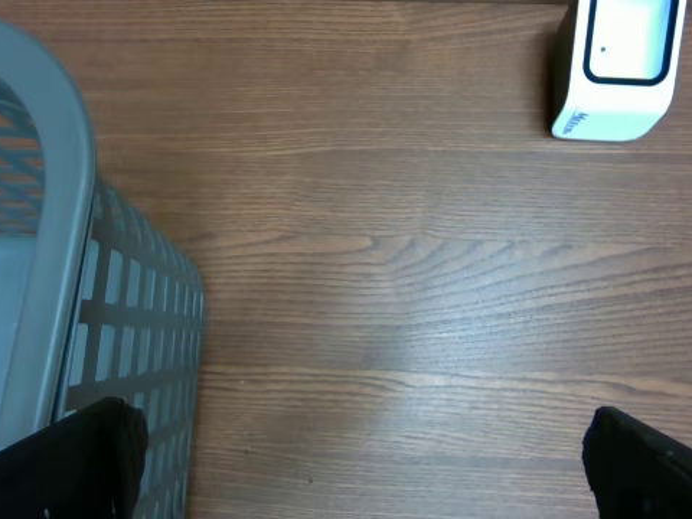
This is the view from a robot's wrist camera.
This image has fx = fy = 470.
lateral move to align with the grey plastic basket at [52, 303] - Left: 0.100 metres.
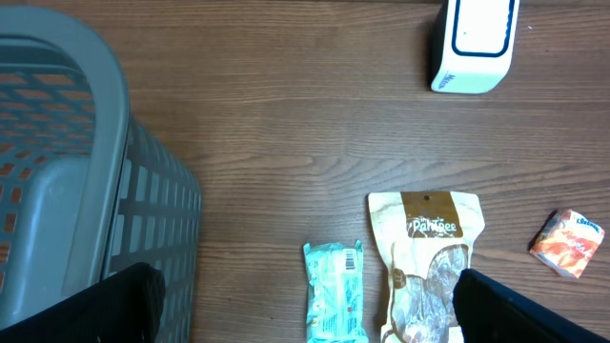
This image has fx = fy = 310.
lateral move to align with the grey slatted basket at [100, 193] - Left: 0.087 metres.
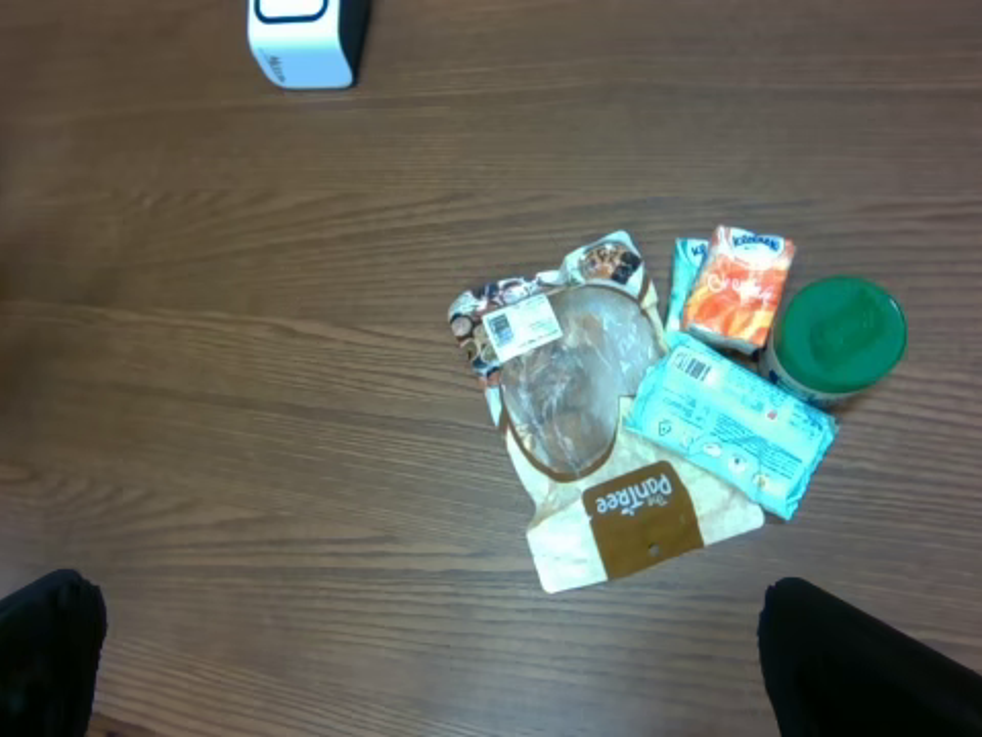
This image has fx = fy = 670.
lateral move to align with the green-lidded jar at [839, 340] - Right: 0.225 metres.
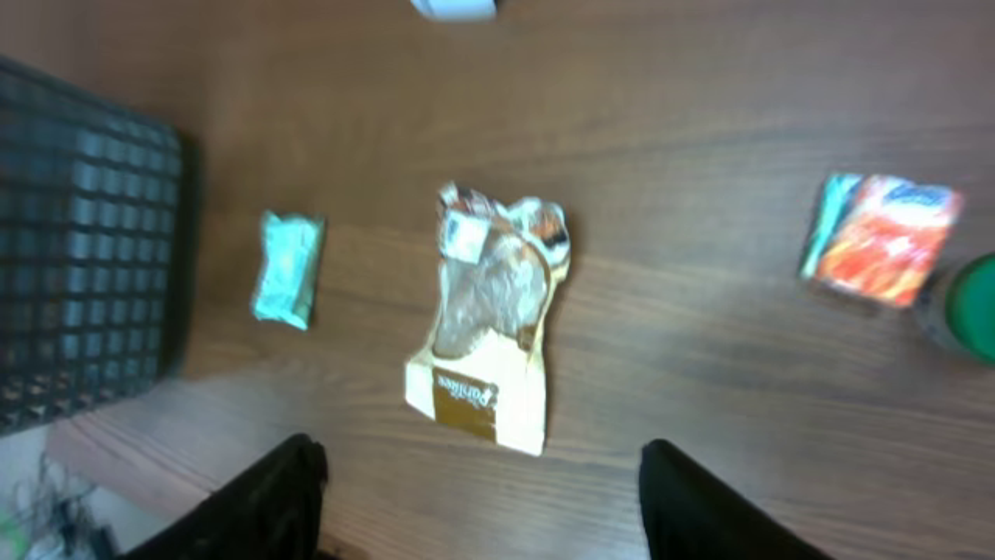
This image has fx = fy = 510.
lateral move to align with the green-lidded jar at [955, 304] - Right: 0.259 metres.
